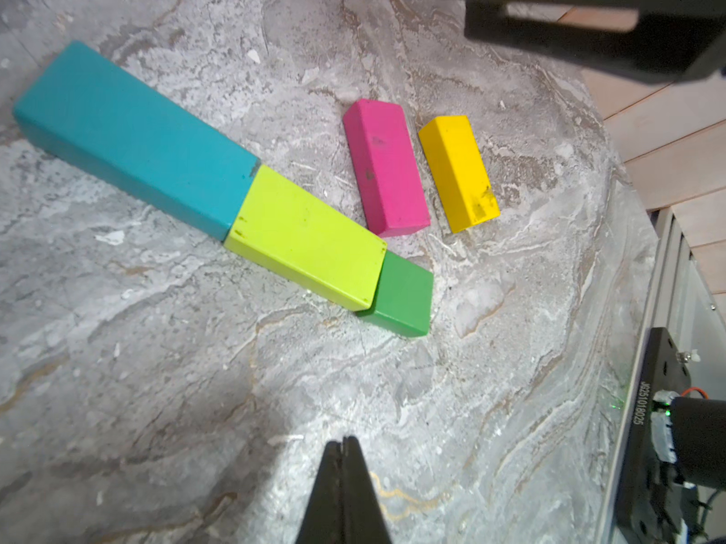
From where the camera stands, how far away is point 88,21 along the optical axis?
0.098 metres

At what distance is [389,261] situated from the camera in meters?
0.132

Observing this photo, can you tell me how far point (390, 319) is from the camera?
127 millimetres

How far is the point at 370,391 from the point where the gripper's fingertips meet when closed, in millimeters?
39

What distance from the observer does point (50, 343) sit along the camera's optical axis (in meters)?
0.078

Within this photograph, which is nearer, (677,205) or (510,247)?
(510,247)

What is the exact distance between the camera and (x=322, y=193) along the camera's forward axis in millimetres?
137

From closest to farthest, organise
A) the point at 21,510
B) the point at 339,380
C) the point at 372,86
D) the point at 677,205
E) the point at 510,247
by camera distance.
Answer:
the point at 21,510
the point at 339,380
the point at 372,86
the point at 510,247
the point at 677,205

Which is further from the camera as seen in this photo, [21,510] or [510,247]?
[510,247]

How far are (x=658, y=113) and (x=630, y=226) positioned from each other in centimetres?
16.6

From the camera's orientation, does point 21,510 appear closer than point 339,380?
Yes

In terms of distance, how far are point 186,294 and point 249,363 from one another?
0.031m

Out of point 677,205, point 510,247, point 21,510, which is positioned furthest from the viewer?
point 677,205

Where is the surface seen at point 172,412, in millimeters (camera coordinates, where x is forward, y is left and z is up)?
(91, 60, -41)

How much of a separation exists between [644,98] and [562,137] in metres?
0.212

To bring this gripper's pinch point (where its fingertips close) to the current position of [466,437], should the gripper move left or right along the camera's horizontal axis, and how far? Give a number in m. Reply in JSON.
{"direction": "right", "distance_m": 0.059}

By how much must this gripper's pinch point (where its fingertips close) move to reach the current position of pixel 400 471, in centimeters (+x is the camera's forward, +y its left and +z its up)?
(3.9, -2.3, -2.9)

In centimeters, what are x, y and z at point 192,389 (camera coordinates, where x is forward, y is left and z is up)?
(9.5, 5.6, -3.6)

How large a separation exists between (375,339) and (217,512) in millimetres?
81

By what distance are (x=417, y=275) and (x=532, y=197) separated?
157 millimetres

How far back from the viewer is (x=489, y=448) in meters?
0.166

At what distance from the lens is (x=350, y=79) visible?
160 mm

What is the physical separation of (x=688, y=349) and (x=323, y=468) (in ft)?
1.503

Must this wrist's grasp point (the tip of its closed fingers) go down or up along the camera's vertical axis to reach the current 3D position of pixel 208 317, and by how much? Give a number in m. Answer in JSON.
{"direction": "up", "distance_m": 0.038}

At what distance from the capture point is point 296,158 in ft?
0.435

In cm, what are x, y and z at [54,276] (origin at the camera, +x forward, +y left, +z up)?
(8.1, 8.8, -0.1)

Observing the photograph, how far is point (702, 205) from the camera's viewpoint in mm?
428
